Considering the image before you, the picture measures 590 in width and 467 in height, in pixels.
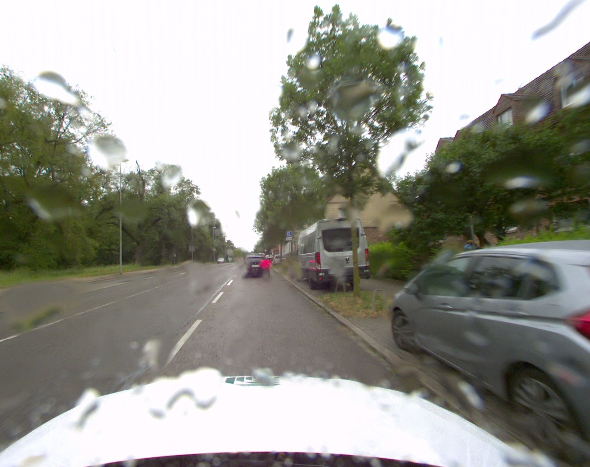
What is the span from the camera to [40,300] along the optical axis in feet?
36.8

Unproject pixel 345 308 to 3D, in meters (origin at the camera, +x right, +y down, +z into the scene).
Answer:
(1.20, 1.88, 8.56)

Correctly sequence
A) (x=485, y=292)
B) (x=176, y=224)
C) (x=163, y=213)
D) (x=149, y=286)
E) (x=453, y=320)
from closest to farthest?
(x=485, y=292), (x=453, y=320), (x=149, y=286), (x=163, y=213), (x=176, y=224)

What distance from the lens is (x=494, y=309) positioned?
321cm

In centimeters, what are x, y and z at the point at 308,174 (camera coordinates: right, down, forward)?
(33, -188, 1104)

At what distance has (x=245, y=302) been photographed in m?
10.1

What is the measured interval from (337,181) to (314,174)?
1.97 m

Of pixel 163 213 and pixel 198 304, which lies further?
pixel 163 213

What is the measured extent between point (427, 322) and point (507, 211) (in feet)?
32.4

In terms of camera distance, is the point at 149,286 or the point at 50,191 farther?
the point at 50,191

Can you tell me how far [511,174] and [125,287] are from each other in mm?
16521

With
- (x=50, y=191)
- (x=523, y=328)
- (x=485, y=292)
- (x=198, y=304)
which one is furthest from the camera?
(x=50, y=191)

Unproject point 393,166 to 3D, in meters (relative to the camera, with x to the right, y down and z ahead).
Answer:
(2.55, -1.77, 9.57)

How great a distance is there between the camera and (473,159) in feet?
38.7

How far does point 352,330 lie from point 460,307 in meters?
3.21

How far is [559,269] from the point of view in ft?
9.08

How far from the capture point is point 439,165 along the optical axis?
41.1 feet

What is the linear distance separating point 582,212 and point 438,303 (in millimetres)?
9616

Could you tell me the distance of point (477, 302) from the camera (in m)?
3.40

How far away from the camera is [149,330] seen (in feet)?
20.4

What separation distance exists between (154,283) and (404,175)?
13203 millimetres

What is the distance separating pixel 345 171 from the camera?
937 centimetres

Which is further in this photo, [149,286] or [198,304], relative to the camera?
[149,286]
